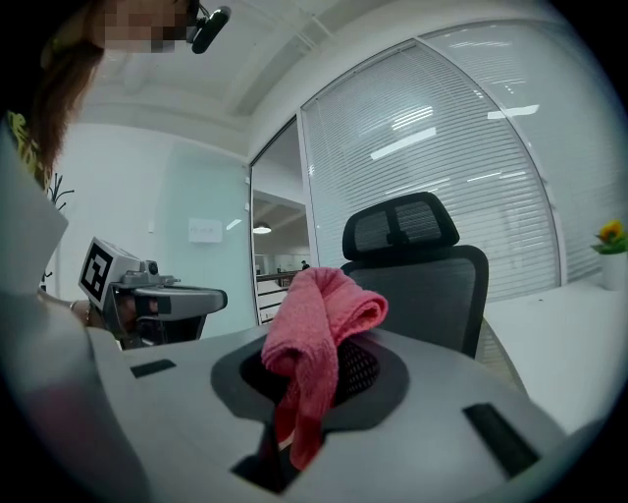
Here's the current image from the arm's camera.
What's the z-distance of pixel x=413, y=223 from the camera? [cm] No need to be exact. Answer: 39
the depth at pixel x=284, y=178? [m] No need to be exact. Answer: 2.03
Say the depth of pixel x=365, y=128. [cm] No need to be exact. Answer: 66
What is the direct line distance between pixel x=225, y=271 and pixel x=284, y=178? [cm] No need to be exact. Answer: 153
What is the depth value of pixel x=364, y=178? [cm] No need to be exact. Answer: 67
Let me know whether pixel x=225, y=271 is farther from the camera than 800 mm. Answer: Yes.
